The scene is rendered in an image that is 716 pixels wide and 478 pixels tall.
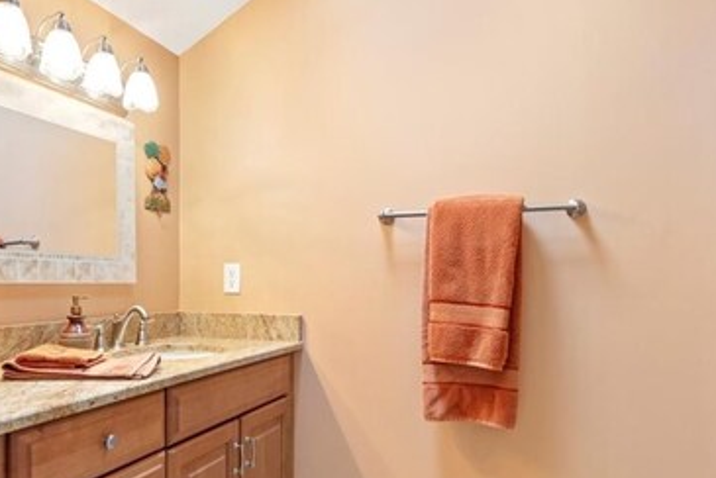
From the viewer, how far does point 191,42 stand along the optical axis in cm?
234

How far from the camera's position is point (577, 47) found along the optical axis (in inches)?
77.2

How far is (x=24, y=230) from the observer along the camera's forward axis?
1.65 meters

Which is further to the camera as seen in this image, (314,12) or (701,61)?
(314,12)

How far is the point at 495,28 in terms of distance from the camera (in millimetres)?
2037

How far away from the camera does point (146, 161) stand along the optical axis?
215 centimetres

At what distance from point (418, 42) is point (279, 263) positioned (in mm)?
920

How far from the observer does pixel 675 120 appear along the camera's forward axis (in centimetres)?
187

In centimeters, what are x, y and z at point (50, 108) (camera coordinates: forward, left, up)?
(175, 95, 40)

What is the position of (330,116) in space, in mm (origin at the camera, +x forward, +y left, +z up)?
(2190, 109, 442)

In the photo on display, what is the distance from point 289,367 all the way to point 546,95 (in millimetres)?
1251

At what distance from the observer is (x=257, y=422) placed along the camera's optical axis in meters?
1.89

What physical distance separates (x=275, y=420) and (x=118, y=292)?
71 centimetres

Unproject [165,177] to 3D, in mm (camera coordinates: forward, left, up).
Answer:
(2253, 750, 239)

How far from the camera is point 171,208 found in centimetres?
230

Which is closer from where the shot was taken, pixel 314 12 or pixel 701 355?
pixel 701 355

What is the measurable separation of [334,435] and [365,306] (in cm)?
49

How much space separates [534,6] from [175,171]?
141 centimetres

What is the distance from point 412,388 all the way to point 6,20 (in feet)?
5.42

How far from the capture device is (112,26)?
2006 mm
